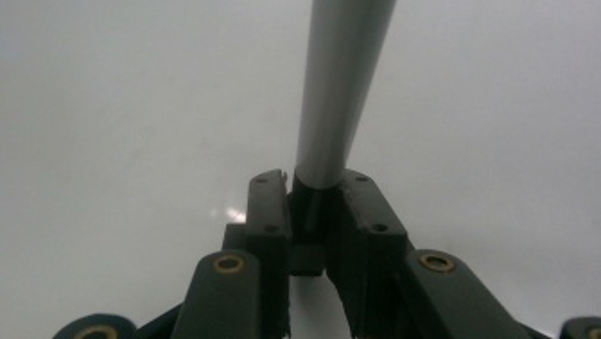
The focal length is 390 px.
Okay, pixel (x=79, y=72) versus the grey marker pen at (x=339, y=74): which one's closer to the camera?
The grey marker pen at (x=339, y=74).
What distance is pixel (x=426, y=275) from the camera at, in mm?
It's about 69 mm away.
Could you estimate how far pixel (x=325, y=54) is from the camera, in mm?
The depth is 65 mm.
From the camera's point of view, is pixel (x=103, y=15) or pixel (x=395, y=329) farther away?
Pixel (x=103, y=15) is the more distant one.
